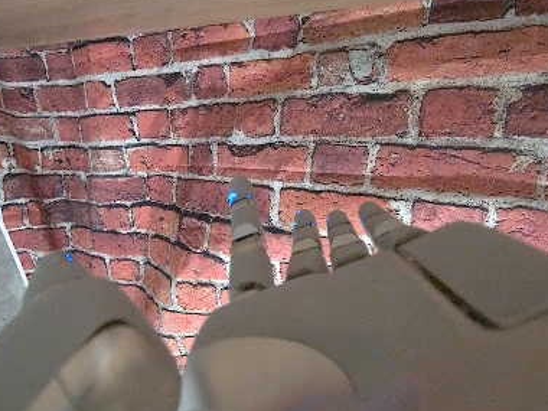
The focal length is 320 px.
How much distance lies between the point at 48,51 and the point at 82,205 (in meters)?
0.36

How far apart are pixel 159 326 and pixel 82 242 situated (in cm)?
34.5

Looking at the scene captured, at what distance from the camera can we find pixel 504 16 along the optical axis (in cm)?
42.8

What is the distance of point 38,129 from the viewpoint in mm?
806

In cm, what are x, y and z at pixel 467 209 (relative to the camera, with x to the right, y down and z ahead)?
(24.4, 0.5, 42.8)

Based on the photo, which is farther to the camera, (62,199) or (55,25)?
(62,199)

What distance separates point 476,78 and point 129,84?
0.64 metres

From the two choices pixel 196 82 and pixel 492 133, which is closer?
pixel 492 133

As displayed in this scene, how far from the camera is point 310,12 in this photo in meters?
0.54

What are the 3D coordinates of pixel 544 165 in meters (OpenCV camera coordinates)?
(0.316, -0.044, 0.404)

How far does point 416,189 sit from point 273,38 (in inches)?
13.18

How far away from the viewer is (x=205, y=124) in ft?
2.08

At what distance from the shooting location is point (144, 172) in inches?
29.21

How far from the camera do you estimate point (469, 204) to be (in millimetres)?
427

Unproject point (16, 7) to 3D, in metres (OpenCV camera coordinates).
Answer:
(-0.411, -0.290, 0.478)

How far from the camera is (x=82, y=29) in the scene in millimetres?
587

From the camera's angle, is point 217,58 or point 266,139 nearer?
point 266,139

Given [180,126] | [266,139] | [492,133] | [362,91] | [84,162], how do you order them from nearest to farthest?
[492,133], [362,91], [266,139], [180,126], [84,162]

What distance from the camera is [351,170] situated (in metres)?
0.49

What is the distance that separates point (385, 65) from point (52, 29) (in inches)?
24.07

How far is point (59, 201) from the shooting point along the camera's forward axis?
0.85 m

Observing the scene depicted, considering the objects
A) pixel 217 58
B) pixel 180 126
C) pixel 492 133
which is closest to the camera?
pixel 492 133

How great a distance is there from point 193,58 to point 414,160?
450 millimetres
